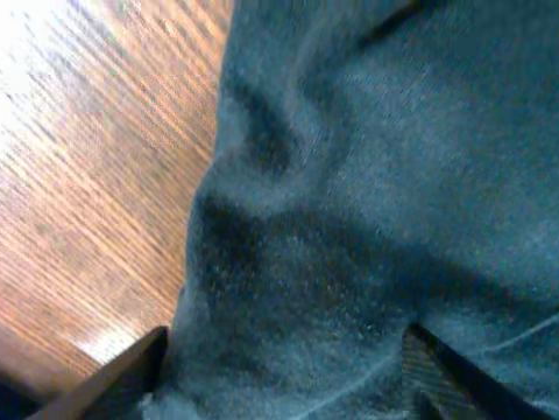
Less than 3 centimeters between the lens and the dark shirt @ (440, 175)?
no
Estimate how far from the lens the point at (353, 55) is.
about 6.6 centimeters
please estimate depth for the point at (161, 376)
about 8.4 centimeters
I want the one farther from the camera, the point at (454, 77) or the point at (171, 268).
the point at (171, 268)
Report the depth value at the point at (82, 33).
about 7.3 centimeters
Between the point at (412, 26) and the point at (16, 137), which is at greater depth?
the point at (16, 137)
